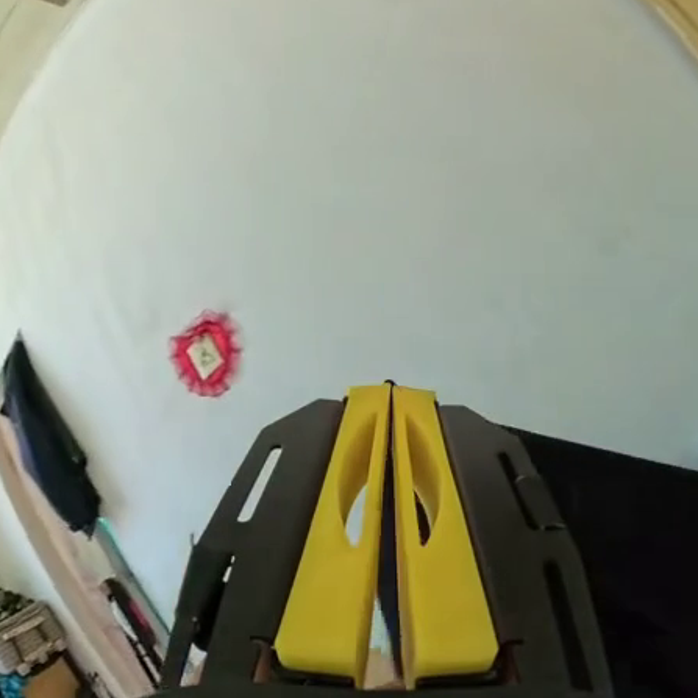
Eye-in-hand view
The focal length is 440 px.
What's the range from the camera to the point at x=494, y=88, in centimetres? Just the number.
80.4
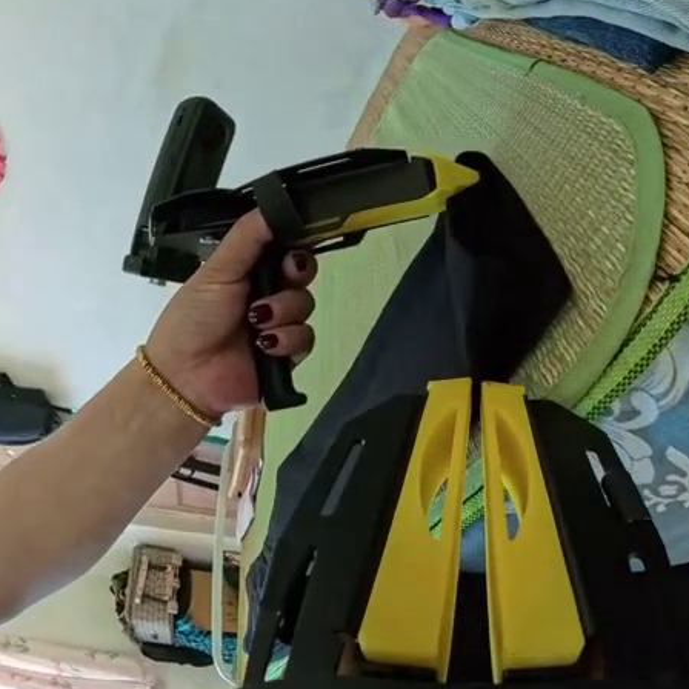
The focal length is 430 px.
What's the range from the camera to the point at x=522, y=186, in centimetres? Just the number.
21.8
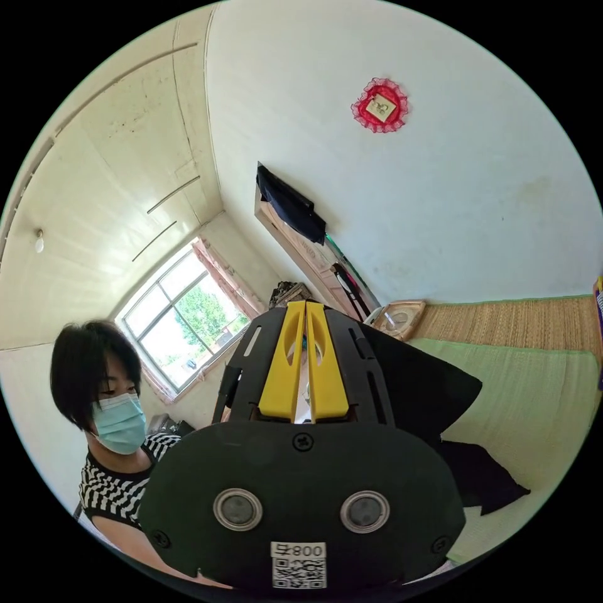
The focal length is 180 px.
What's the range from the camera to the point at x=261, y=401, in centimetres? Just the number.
6.2
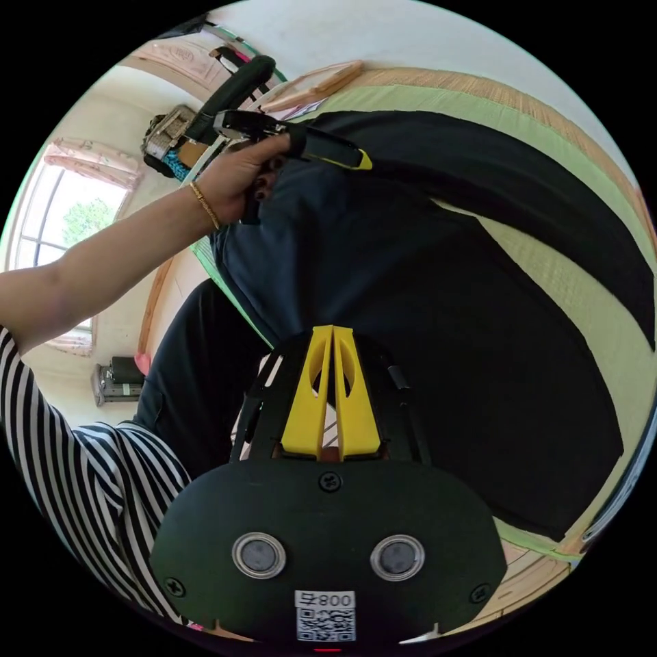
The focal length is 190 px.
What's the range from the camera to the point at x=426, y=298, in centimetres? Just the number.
16.2
